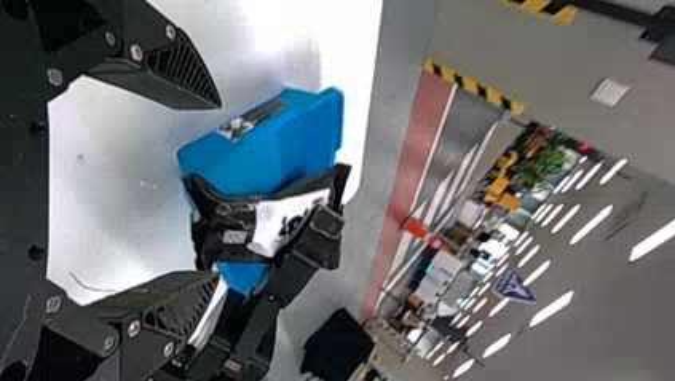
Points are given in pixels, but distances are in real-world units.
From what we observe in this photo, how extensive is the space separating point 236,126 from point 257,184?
0.153 meters

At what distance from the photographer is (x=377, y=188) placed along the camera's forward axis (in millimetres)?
3465

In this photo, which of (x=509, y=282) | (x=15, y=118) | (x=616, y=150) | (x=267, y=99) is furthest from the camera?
(x=509, y=282)

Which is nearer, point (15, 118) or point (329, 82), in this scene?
point (15, 118)

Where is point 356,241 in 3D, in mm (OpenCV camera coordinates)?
(212, 567, 3836)

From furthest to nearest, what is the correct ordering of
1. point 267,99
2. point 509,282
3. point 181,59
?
point 509,282
point 267,99
point 181,59

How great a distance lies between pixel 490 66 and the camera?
2.327 m

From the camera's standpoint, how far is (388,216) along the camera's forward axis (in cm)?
423.9

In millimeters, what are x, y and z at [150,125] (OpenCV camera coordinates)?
(-191, -67, 353)

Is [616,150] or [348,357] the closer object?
[616,150]

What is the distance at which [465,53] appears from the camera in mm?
2396

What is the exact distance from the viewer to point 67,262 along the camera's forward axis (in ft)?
1.187

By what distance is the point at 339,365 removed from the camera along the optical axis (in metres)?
4.400

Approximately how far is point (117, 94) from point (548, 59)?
239.3 cm

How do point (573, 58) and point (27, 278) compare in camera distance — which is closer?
point (27, 278)

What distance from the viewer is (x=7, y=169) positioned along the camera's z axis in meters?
0.083

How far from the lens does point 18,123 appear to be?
8.5 cm

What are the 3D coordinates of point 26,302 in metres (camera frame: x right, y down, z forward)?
(-0.079, 0.029, 0.088)

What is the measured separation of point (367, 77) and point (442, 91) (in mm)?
2964

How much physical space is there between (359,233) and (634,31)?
2.724m

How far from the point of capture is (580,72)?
198.5 cm

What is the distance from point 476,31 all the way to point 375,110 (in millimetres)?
835

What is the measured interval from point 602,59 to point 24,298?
8.115 feet
